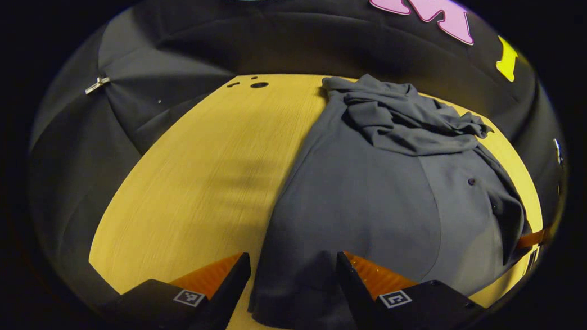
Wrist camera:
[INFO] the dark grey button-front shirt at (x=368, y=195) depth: 0.199 m
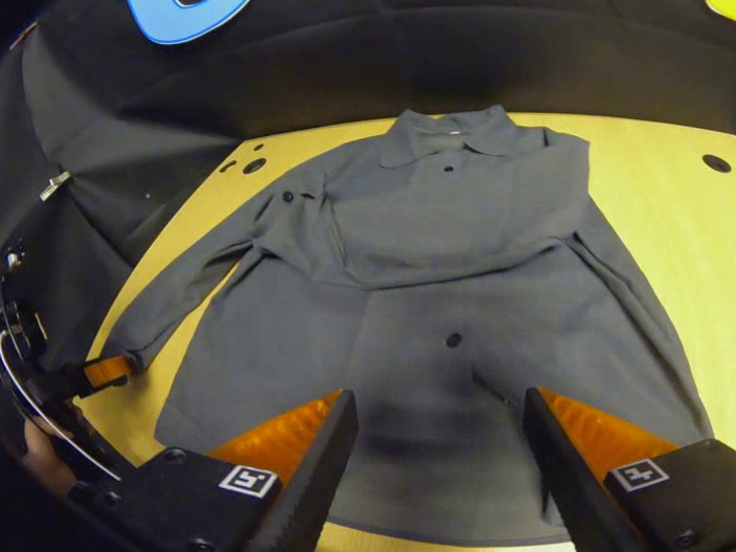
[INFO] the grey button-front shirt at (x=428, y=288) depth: 0.306 m
